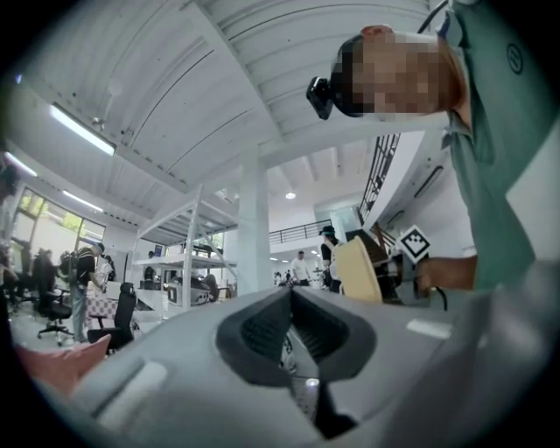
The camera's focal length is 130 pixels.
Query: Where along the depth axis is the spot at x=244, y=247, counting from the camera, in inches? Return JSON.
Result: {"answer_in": 45.6}
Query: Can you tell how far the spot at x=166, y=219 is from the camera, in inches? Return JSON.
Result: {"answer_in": 43.7}
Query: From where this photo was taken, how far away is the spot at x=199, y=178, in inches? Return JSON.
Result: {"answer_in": 82.5}
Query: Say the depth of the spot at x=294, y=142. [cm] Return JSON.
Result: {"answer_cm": 141.9}
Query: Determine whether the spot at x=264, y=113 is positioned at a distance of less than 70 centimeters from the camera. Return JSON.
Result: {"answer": false}
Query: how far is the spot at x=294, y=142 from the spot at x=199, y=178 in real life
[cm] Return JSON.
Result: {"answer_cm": 180.3}
